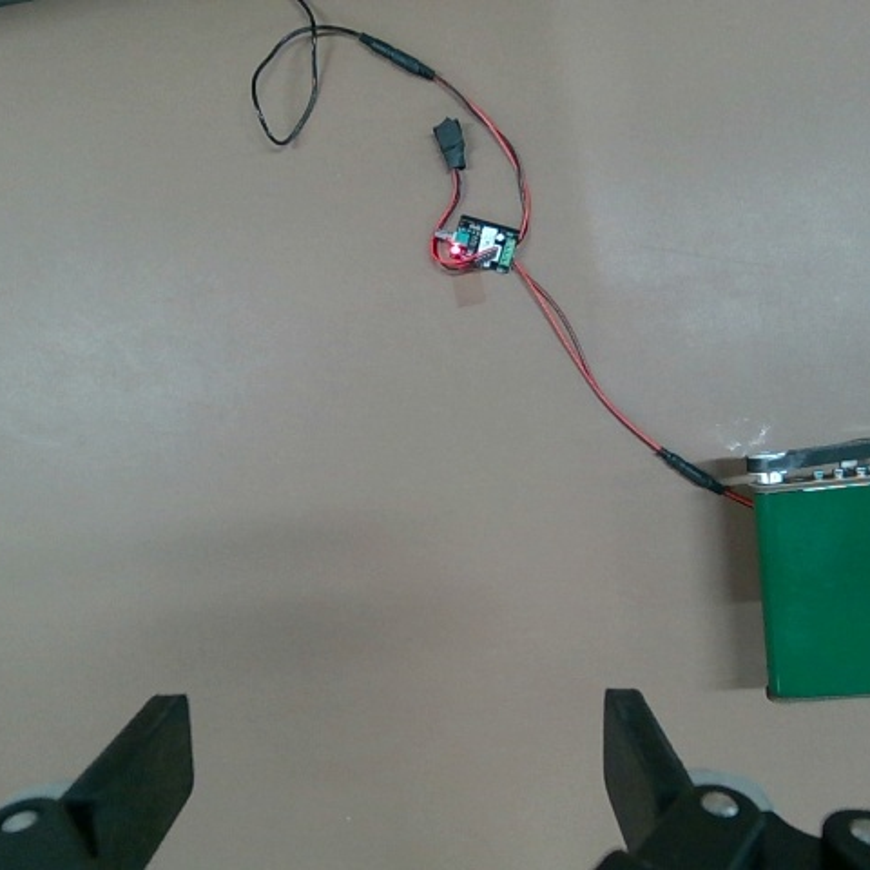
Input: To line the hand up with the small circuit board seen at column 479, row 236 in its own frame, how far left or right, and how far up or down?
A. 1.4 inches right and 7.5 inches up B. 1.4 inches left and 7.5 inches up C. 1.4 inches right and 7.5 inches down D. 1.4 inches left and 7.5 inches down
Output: A.
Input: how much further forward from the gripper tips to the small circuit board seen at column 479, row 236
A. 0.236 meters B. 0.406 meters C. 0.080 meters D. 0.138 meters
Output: B.
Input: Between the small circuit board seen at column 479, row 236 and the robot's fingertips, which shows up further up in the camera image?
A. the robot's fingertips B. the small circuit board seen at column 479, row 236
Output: B.
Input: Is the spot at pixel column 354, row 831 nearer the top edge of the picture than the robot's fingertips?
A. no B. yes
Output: A.
